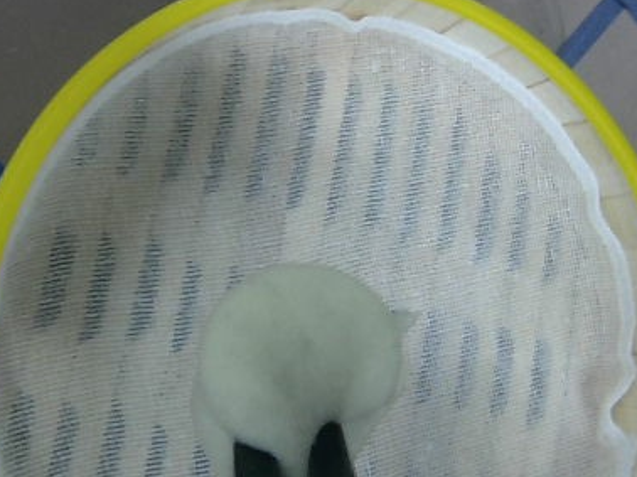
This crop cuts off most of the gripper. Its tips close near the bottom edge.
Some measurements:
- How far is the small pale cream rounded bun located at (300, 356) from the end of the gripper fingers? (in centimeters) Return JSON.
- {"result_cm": 2.5}
